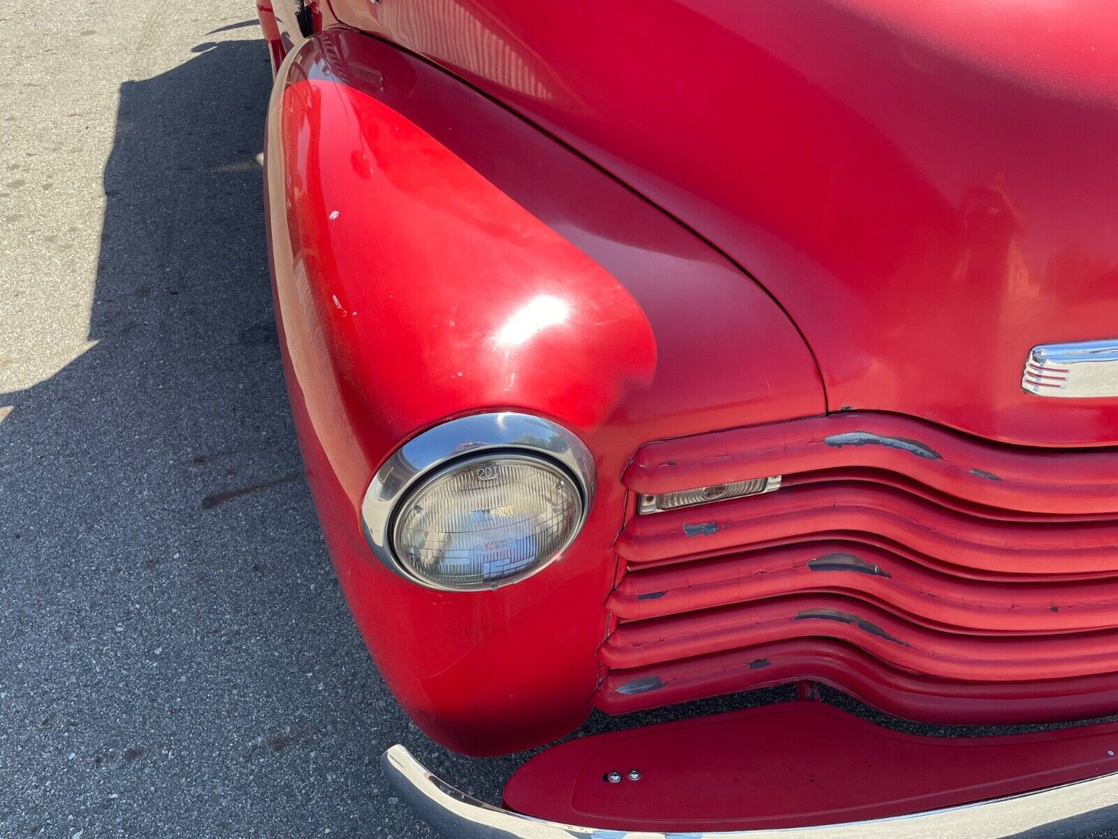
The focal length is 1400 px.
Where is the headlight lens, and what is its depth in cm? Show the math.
Pixel: (488, 521)
Endpoints: (394, 548), (579, 492)
Span in pixels = √((579 - 394)² + (548 - 492)²) = 193 px
Physical span ≈ 17.0 cm
Depth = focal length · physical span / span in pixels = 1400 · 17.0 / 193 = 123.3 cm
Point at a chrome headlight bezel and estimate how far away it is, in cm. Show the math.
Pixel: (455, 450)
Endpoints: (361, 510), (578, 439)
Span in pixels = √((578 - 361)² + (510 - 439)²) = 228 px
Physical span ≈ 19.6 cm
Depth = focal length · physical span / span in pixels = 1400 · 19.6 / 228 = 120.4 cm
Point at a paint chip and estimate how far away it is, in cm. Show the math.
Pixel: (882, 441)
Endpoints: (824, 438), (942, 456)
Span in pixels = √((942 - 824)² + (456 - 438)²) = 119 px
Physical span ≈ 11.0 cm
Depth = focal length · physical span / span in pixels = 1400 · 11.0 / 119 = 129.4 cm
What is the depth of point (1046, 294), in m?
1.269
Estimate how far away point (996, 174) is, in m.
1.271
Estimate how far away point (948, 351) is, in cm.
129.1
